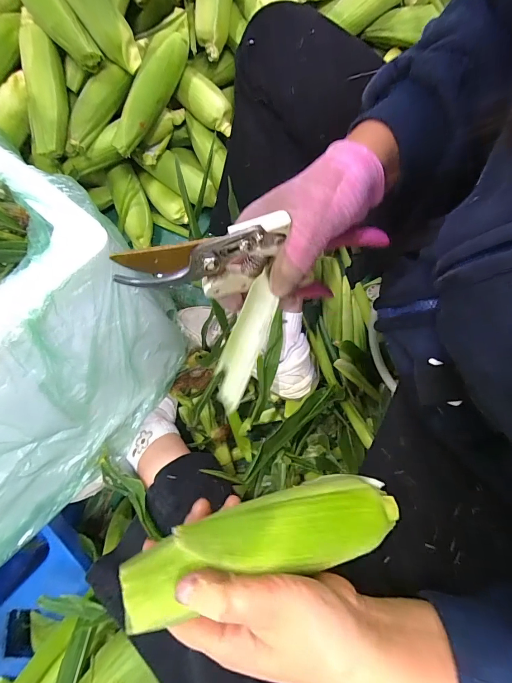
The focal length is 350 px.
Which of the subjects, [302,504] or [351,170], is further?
[302,504]

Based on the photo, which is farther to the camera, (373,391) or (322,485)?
(373,391)

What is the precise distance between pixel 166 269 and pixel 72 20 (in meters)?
0.500

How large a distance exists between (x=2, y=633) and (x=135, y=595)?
458 millimetres

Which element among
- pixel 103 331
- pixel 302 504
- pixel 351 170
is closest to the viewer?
pixel 351 170

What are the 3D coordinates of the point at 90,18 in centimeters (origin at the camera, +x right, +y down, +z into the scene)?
(-23.3, -45.4, 43.9)

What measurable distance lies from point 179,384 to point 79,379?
9.06 inches

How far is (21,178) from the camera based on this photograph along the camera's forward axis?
1.048 feet

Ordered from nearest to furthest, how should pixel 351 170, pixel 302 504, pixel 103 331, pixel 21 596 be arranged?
pixel 351 170
pixel 302 504
pixel 103 331
pixel 21 596

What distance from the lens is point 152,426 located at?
21.23 inches

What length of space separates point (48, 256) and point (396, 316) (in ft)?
1.018

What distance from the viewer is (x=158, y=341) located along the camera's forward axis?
1.441 ft

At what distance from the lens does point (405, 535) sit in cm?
34.8

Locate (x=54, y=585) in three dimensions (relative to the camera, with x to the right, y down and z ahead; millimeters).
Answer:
(-282, 335, 513)

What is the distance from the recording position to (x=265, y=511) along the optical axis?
10.29 inches

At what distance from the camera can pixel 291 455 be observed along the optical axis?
526 millimetres

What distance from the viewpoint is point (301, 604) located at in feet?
0.737

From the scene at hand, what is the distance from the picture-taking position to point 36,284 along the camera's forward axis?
10.73 inches

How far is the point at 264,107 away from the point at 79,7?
0.301 meters

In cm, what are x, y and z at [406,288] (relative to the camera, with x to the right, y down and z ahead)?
(13.8, -5.1, 31.8)

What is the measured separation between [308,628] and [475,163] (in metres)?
0.362

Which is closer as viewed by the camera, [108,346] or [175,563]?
[175,563]

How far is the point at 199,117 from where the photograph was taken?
57.0 centimetres
